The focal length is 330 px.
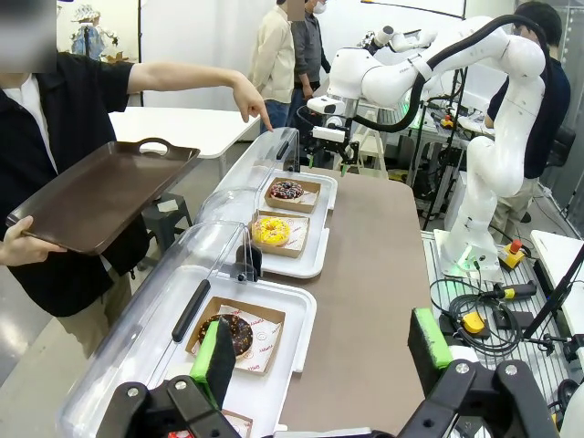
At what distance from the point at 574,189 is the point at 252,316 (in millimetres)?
3788

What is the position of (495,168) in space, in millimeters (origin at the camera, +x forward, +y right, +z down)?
(748, 540, -146)

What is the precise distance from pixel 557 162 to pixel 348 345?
2.509m

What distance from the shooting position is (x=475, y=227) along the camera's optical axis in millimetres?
884

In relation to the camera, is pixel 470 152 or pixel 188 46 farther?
pixel 188 46

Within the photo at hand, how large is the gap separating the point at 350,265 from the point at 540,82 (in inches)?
26.48

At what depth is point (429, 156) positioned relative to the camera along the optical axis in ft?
9.721

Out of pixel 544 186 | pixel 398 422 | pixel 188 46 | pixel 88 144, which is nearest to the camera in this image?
pixel 398 422

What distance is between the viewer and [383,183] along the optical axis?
1080mm

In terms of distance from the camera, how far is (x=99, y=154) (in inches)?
24.13

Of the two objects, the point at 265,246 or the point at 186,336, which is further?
the point at 265,246

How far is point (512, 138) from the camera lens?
0.705m

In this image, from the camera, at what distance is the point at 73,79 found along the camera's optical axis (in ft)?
1.723

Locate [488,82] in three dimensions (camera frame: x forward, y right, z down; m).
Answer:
(2.089, 1.540, -1.098)

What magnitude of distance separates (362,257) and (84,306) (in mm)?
692

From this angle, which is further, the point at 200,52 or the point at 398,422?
the point at 200,52

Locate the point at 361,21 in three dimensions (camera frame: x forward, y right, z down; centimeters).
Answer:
(259.6, 65.1, -185.5)

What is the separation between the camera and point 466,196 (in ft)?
2.941

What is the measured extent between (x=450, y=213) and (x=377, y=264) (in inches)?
77.39

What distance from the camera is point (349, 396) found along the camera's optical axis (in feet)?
1.599

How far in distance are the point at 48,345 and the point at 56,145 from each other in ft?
4.839

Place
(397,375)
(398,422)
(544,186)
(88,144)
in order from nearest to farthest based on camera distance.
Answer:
(398,422), (397,375), (88,144), (544,186)

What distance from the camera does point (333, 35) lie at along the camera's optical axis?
2740 mm
